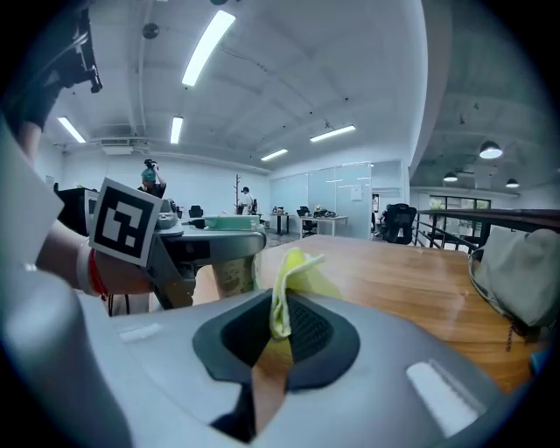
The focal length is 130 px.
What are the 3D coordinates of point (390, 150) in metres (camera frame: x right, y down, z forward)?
(3.065, -2.053, 2.725)

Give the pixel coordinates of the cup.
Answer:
(228, 263)

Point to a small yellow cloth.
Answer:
[294,280]

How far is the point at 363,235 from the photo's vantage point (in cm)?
352.3

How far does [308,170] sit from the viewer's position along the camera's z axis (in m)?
4.63

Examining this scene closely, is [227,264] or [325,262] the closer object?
[227,264]

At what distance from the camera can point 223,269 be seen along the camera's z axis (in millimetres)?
146

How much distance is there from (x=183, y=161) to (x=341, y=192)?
5.49 m

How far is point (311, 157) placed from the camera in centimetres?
449.2

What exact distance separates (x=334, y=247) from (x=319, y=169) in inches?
170.44

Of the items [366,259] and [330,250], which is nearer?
[366,259]

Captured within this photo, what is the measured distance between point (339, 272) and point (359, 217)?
3.87 meters

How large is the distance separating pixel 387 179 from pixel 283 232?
4020 mm

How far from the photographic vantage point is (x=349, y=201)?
12.257 feet

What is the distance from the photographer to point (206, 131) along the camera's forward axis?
367.8cm

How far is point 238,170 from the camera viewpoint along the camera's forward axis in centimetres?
516.6

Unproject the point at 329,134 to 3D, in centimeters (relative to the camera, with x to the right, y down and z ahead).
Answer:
(123.4, -223.0, 279.1)

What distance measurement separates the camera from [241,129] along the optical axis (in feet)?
12.40

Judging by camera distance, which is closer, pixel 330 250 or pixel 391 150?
pixel 330 250
